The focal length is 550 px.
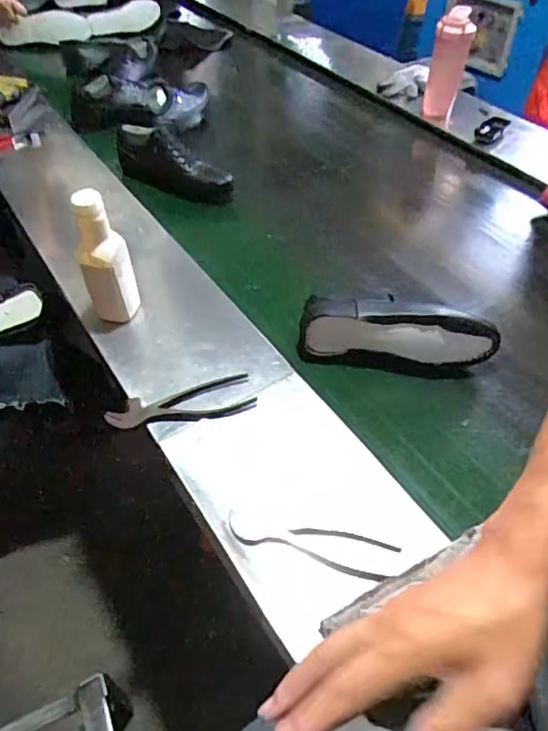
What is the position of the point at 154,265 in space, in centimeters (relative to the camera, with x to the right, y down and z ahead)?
(-21.0, -17.5, 95.8)

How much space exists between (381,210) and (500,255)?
26.6cm

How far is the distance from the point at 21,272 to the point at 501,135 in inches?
47.15

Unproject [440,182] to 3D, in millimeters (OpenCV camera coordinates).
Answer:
(387, -425, 1272)

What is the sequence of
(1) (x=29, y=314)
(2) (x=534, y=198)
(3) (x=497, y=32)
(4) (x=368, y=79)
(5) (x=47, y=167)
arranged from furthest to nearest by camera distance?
(3) (x=497, y=32)
(4) (x=368, y=79)
(5) (x=47, y=167)
(2) (x=534, y=198)
(1) (x=29, y=314)

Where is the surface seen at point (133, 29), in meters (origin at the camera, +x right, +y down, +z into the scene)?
(-0.516, -1.227, 2.000)

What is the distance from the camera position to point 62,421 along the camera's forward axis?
3.683 feet

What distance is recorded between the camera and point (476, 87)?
7.360 feet

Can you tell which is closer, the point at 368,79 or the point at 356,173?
the point at 356,173

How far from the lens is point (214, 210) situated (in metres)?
1.208

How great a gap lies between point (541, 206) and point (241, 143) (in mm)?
728

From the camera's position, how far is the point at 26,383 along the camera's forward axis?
1.069m

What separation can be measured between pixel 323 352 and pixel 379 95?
95.8 centimetres

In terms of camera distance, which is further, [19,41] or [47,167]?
[19,41]

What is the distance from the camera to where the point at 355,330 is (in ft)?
2.640

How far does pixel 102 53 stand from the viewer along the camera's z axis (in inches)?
65.87

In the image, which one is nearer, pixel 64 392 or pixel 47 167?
pixel 64 392

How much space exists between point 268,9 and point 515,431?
6.375 feet

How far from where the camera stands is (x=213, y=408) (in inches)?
29.24

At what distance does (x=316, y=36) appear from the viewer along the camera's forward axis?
6.878ft

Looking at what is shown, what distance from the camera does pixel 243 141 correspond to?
139.7 cm

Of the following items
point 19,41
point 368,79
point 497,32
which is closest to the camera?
point 19,41

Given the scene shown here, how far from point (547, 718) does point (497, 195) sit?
3.583 feet
